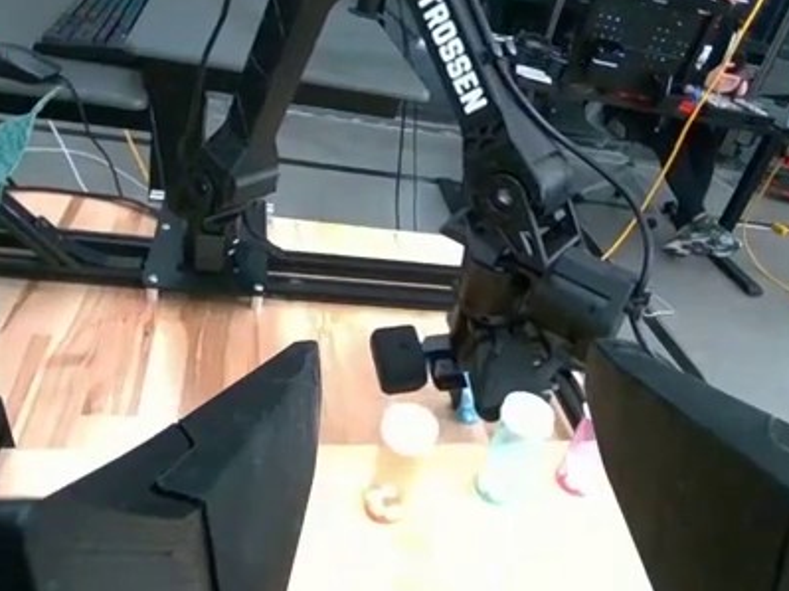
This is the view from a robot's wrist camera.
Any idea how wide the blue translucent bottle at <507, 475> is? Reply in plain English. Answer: The blue translucent bottle at <507, 475> has a width of 2.6 cm.
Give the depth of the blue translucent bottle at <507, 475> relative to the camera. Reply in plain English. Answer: The blue translucent bottle at <507, 475> lies at roughly 34.4 cm from the camera.
